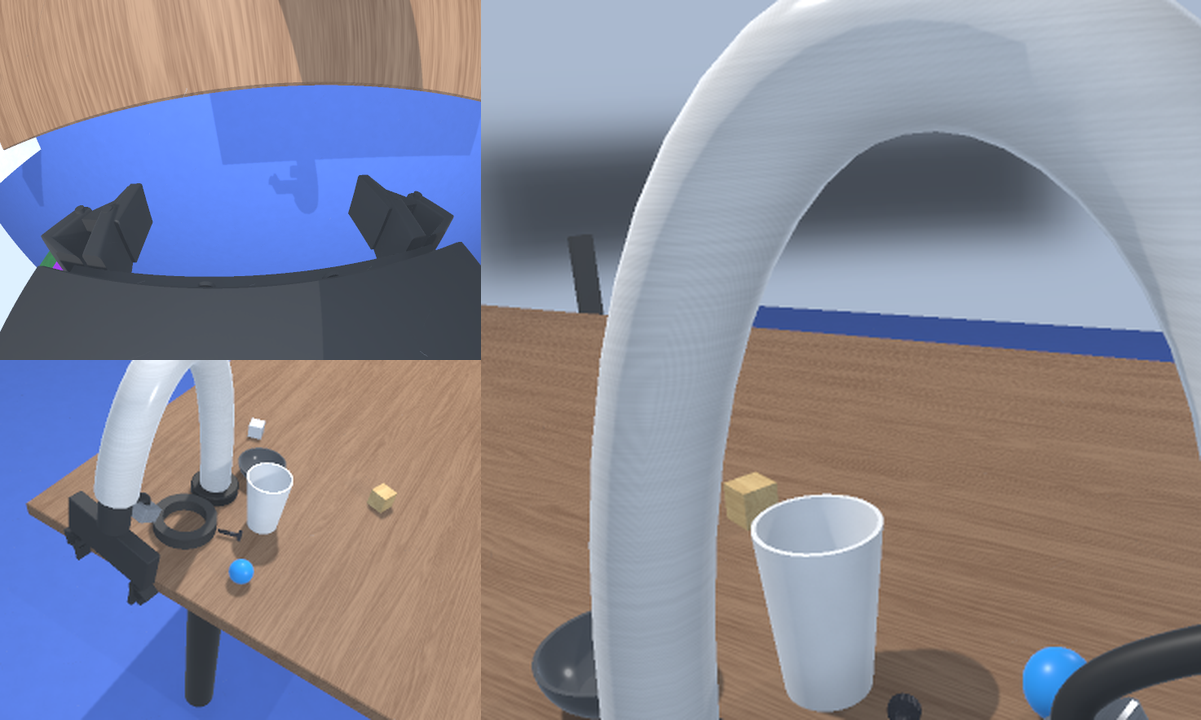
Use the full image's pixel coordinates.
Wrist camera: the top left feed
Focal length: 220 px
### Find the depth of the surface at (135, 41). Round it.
around 8 cm

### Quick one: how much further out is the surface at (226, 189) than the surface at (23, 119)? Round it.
around 111 cm

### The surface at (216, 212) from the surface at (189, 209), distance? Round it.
around 17 cm

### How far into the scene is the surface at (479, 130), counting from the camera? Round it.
around 80 cm

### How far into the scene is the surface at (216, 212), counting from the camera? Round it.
around 133 cm

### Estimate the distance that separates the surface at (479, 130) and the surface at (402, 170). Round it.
around 71 cm

